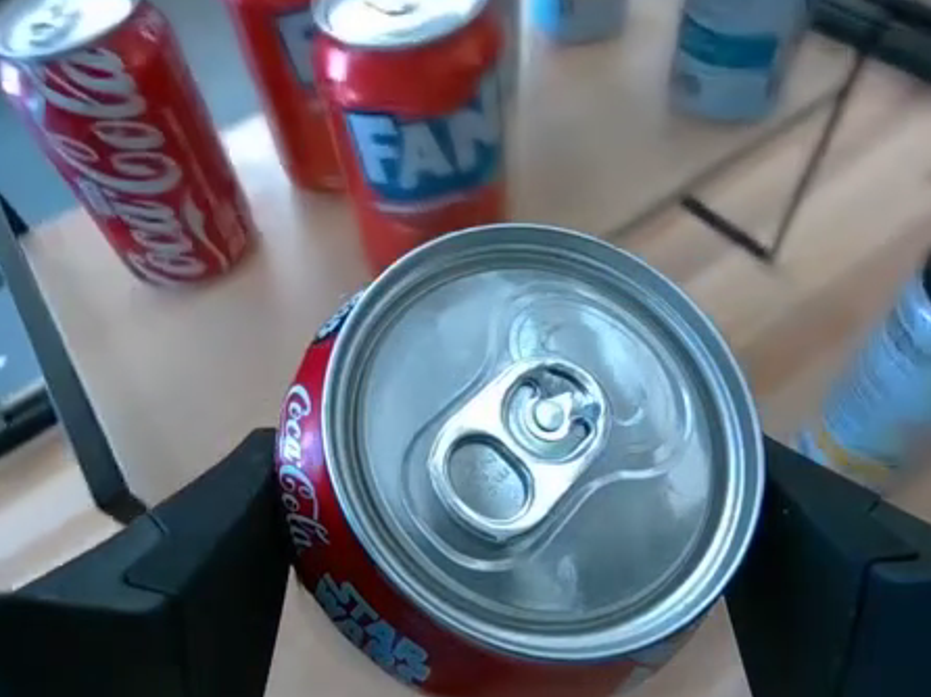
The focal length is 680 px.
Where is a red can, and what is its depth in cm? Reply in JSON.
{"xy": [94, 76], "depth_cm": 22.9}
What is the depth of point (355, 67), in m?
0.210
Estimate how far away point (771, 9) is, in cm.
28.5
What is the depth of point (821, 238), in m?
0.482
